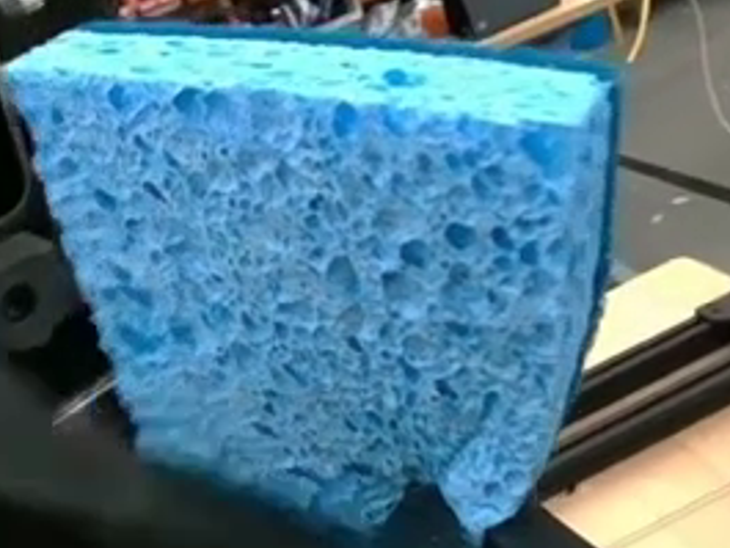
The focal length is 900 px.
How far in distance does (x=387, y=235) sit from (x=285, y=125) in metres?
0.015

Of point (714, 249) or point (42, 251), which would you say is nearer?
point (42, 251)

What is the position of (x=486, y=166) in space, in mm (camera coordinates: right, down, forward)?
(11, -10, 83)

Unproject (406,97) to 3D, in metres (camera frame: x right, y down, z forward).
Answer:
(0.004, -0.016, 0.085)

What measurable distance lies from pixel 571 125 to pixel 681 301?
23.18 inches

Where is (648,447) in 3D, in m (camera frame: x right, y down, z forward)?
(0.168, 0.103, 0.519)

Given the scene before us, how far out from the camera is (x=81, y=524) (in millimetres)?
112

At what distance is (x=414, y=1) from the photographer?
2102 millimetres

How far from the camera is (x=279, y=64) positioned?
3.65 inches

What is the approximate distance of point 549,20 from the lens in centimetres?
206.6

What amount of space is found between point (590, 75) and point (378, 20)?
2003mm

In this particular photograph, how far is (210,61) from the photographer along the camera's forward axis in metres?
0.095

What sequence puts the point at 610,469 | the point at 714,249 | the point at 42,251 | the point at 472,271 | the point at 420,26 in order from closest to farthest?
the point at 472,271 < the point at 42,251 < the point at 610,469 < the point at 420,26 < the point at 714,249

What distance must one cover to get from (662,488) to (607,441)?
0.044 m

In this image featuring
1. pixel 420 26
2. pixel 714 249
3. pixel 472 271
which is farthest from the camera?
pixel 714 249

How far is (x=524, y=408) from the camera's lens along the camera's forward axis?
0.091 m

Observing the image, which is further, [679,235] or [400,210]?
[679,235]

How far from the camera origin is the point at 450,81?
0.285 feet

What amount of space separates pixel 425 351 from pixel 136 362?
3.9cm

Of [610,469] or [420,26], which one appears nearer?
[610,469]

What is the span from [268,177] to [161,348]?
0.093 ft

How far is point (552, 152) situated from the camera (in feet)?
0.264

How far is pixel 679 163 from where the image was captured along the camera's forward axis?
2.972 metres
